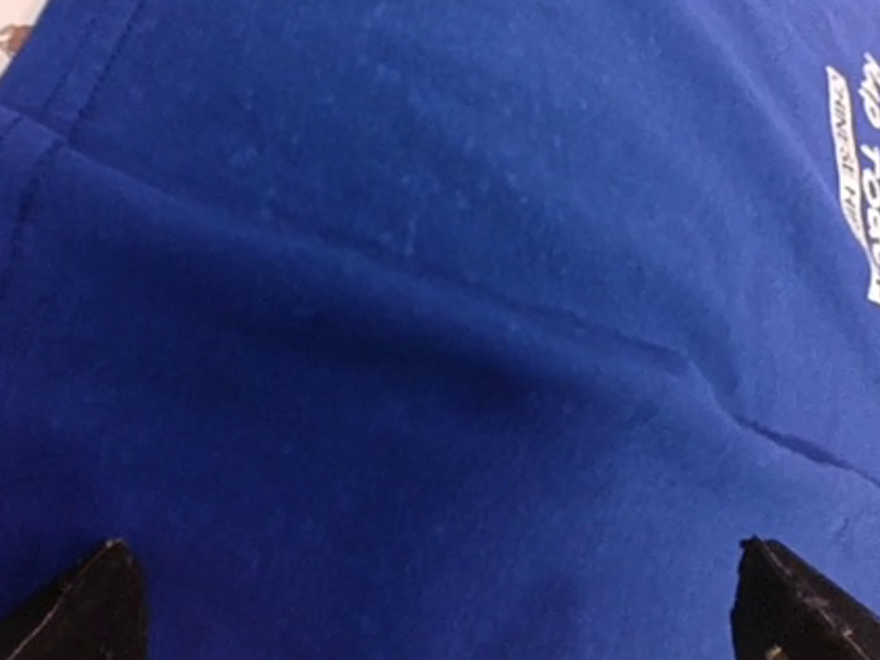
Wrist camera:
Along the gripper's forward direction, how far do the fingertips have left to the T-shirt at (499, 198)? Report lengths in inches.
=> 2.7 inches
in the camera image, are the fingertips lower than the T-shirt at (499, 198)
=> yes
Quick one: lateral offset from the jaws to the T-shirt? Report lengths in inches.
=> right by 0.5 inches
